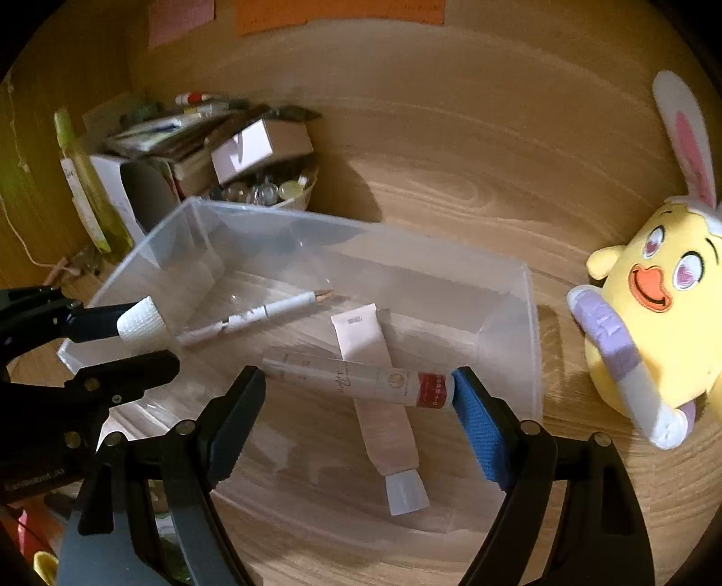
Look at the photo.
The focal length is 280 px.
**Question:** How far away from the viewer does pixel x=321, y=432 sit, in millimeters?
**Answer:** 158 millimeters

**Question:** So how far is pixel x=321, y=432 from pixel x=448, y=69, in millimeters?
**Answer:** 279 millimeters

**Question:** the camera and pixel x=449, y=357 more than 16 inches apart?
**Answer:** No

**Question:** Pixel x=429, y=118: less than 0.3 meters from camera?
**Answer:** Yes

